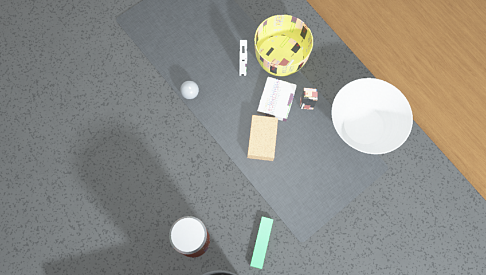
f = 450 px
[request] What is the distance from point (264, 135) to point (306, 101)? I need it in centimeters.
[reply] 11.6 cm
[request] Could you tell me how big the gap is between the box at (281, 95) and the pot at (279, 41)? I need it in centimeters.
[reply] 1.0 cm
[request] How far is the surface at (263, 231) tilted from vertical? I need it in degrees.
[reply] 90 degrees
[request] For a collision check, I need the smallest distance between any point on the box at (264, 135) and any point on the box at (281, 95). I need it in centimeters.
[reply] 0.6 cm
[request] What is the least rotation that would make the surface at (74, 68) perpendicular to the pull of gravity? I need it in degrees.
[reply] 0 degrees
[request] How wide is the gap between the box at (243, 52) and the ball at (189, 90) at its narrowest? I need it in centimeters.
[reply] 9.8 cm
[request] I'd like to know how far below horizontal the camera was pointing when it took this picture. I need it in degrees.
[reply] 72 degrees
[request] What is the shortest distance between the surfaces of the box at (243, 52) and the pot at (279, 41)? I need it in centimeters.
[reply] 1.7 cm
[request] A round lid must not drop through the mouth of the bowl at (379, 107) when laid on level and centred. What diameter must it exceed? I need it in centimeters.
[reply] 16.1 cm
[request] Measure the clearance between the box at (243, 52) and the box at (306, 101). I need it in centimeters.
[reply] 13.2 cm
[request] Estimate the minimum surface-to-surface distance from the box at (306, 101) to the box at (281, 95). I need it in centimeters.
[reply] 1.6 cm
